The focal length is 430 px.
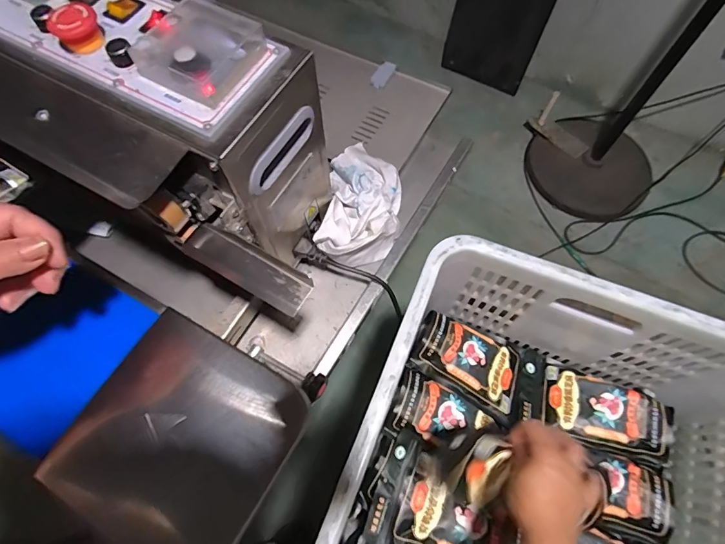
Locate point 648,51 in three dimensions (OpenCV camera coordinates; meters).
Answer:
(0.956, -0.736, 1.429)

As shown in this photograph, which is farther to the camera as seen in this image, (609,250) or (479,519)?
(609,250)

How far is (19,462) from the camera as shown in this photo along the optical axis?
3.871 ft

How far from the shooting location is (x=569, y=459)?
42.8 cm

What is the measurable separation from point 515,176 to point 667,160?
526 mm

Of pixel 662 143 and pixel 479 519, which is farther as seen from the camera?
pixel 662 143

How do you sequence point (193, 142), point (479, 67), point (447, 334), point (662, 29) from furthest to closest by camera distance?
point (479, 67), point (662, 29), point (447, 334), point (193, 142)

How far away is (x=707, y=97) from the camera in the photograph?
4.571 ft

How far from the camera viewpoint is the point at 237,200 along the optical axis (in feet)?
1.204

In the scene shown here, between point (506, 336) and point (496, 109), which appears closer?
point (506, 336)

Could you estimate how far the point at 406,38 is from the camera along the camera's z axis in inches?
69.33

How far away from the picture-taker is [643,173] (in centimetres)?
146.7

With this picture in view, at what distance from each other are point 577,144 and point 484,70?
0.485 meters

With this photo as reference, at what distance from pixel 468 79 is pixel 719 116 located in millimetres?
862

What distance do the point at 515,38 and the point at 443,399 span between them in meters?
1.465

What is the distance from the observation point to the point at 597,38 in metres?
1.474

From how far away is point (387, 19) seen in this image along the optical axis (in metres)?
1.774

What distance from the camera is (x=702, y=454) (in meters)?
0.540

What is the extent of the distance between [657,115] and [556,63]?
0.396 meters

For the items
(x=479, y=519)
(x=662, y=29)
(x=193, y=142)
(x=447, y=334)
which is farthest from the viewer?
(x=662, y=29)

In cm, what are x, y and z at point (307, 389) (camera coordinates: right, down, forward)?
(-4.5, 9.7, 35.4)

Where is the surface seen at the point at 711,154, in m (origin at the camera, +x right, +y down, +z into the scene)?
(1.192, -0.402, 1.459)

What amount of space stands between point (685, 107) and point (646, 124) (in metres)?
0.115
